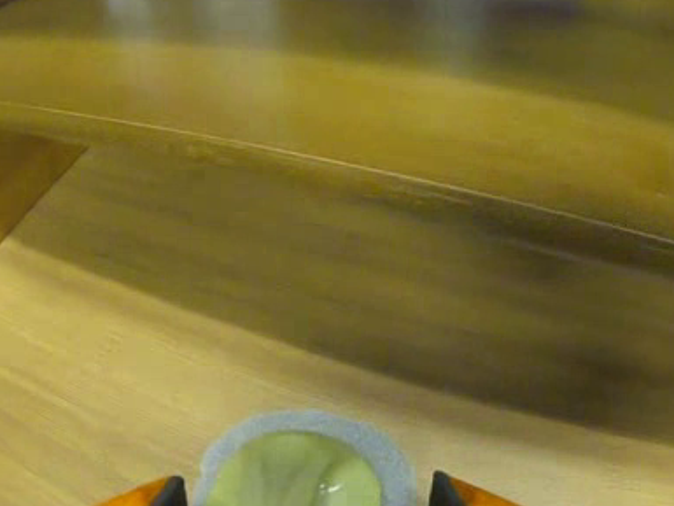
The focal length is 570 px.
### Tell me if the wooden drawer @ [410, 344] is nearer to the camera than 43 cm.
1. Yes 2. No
1.

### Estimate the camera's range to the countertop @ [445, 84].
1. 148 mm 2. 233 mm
1.

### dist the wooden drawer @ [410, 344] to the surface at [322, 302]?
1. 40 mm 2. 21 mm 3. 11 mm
1.

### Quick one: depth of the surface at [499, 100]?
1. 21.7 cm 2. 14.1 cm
2.

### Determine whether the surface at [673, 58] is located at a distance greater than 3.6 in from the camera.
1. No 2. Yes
2.

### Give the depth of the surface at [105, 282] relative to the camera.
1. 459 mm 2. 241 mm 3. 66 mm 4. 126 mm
2.

